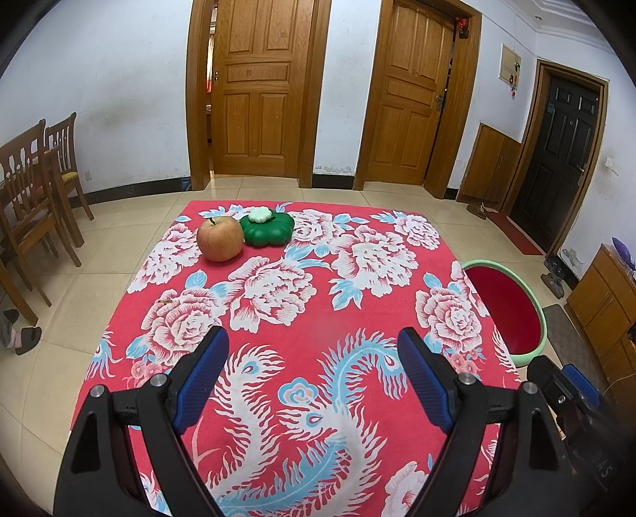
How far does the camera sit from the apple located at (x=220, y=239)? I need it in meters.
0.314 m or so.
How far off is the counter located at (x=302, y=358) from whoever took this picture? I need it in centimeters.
Around 24.5 cm.
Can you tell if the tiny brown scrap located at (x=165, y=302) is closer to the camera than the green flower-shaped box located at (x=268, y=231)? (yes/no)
Yes.
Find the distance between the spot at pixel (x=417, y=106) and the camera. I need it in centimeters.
I'd estimate 176.7 cm.
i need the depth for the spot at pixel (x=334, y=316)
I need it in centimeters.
29.4 cm or so.
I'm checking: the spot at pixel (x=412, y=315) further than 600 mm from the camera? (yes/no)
No.
